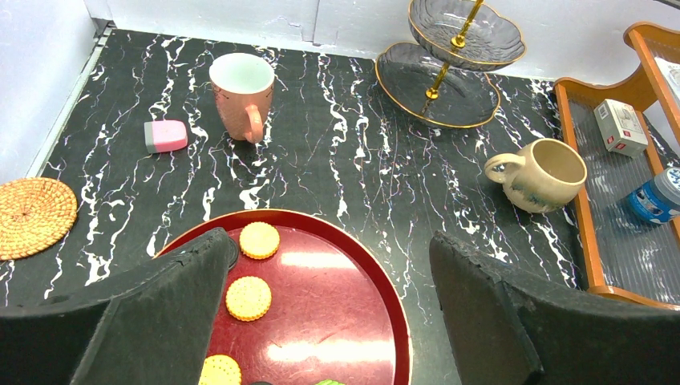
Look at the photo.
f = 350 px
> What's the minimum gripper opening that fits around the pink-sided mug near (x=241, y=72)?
A grasp on the pink-sided mug near (x=241, y=72) requires a jaw opening of about 7.1 cm.
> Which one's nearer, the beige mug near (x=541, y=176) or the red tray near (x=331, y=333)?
Out of the beige mug near (x=541, y=176) and the red tray near (x=331, y=333), closest to the camera is the red tray.
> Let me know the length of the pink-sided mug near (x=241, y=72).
In the real world, the longest dimension of the pink-sided mug near (x=241, y=72) is about 11.4 cm.
